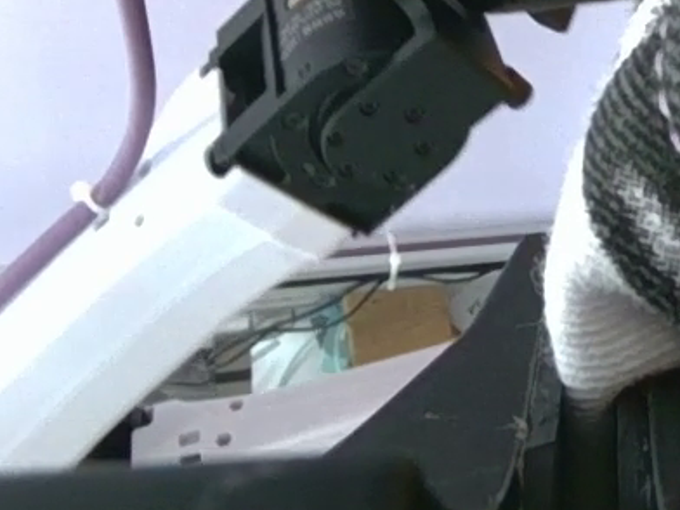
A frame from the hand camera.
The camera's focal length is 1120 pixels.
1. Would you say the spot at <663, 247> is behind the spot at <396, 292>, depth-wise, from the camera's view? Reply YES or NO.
NO
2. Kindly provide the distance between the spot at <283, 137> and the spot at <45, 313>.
roughly 11.0 cm
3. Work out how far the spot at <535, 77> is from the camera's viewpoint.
roughly 78.9 cm
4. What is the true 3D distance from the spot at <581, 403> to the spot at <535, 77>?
roughly 72.0 cm
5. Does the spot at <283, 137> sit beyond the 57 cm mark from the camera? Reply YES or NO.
NO
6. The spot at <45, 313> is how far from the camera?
roughly 39.8 cm
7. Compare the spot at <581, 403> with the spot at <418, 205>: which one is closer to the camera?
the spot at <581, 403>
